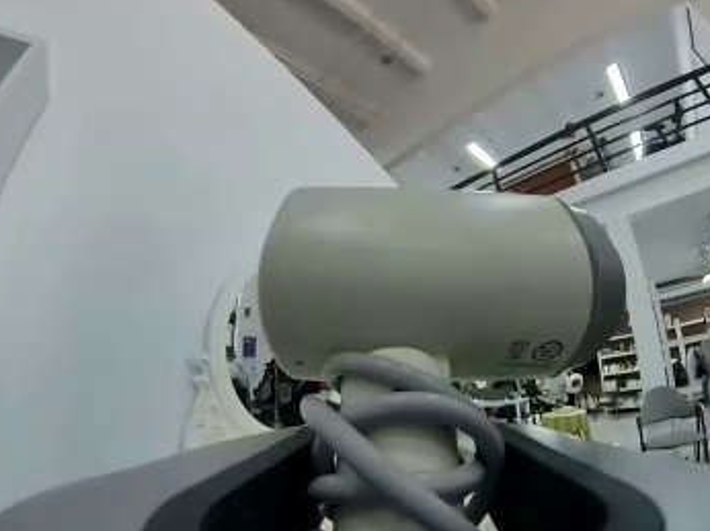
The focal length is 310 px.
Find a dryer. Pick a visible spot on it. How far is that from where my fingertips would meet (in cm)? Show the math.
Where the fingertips would meet: at (424, 419), depth ≈ 11.0 cm
Dryer: at (436, 281), depth ≈ 10.4 cm
Ahead = object depth − fingertip depth = 10.4 − 11.0 = -0.6 cm
Right of the fingertips ≈ 0.3 cm
Down from the fingertips ≈ -5.2 cm
Distance = √(ahead² + right² + down²) = √((-0.6)² + 0.3² + (-5.2)²) = 5.2 cm
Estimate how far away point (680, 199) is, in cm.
233.9
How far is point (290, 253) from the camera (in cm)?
10.4
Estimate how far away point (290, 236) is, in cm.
10.5
